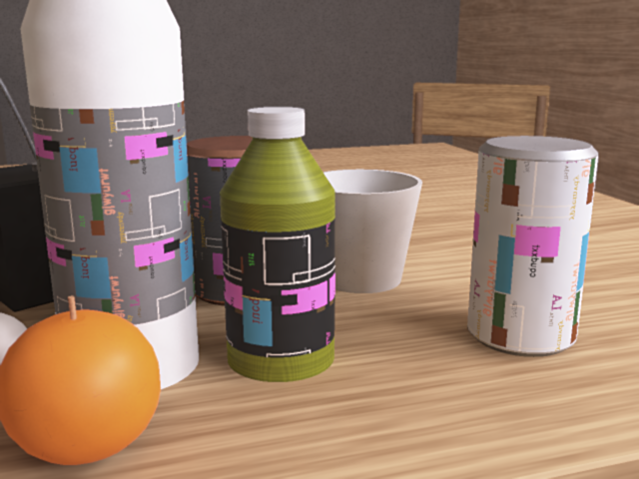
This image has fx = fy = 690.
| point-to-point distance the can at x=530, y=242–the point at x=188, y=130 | 3157 mm. |
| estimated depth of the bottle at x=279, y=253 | 355 mm. |
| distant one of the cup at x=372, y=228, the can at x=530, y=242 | The cup. |
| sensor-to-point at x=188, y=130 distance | 3396 mm. |
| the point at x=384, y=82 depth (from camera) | 3772 mm. |
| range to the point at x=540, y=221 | 377 mm. |
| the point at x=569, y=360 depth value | 400 mm. |
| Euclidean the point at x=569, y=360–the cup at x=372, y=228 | 156 mm. |
